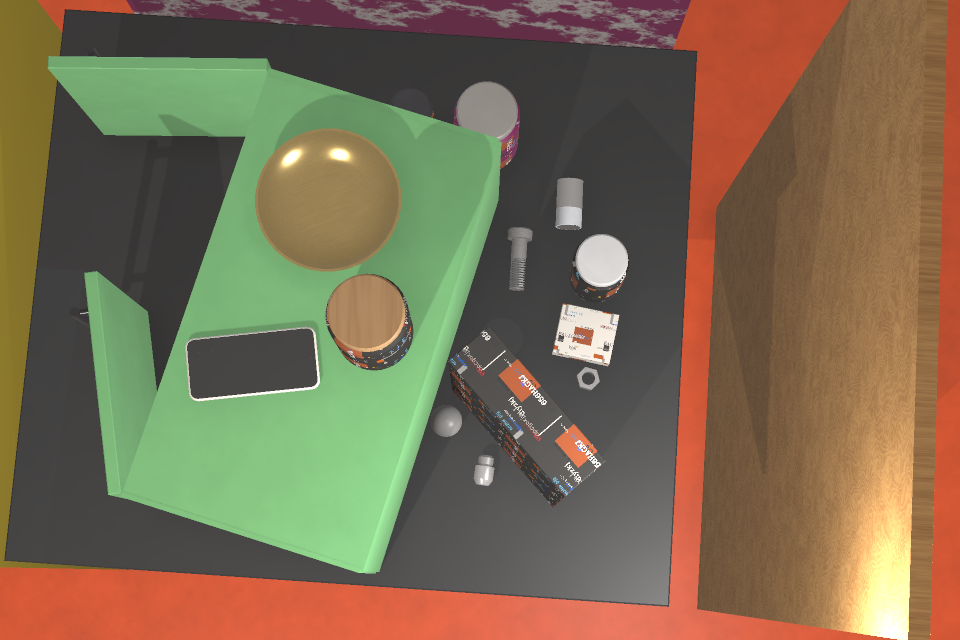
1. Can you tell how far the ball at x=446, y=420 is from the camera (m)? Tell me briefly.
Roughly 2.08 m.
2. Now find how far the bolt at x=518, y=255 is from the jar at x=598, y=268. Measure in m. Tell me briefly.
It comes to 0.14 m.
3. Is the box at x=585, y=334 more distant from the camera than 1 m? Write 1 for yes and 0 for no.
1
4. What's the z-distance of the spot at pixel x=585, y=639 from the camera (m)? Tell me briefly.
3.00 m, roughly.
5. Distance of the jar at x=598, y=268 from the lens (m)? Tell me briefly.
Roughly 2.03 m.
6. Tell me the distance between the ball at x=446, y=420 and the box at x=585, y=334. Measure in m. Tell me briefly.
Straight line: 0.21 m.
